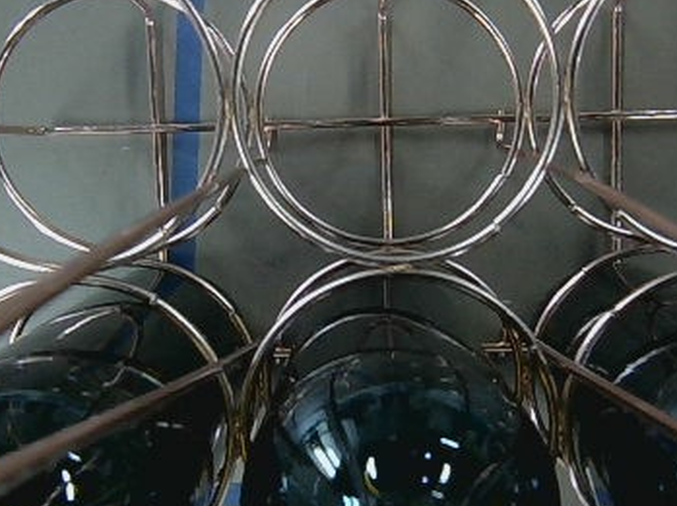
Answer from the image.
1. Depth of point (654,489) minus depth of point (503,503), in centimeters? Reply in plain English.
From the viewpoint, point (654,489) is farther than point (503,503) by approximately 2.6 cm.
2. Not the pixel distance, the real one: how far is point (173,262) from point (0,427), in centimeters? Reply in plain English.
A string stretched from point (173,262) to point (0,427) would measure 16.3 cm.
3. Point (412,237) from point (330,138), distance, in centimeters? Reply in plain English.
Point (330,138) lies at a distance from point (412,237) of about 4.9 cm.
4. I need to know which of point (173,262) and point (0,427) is farther from the camera. Reply in plain English.
For point (173,262) versus point (0,427), the deeper object is point (173,262).
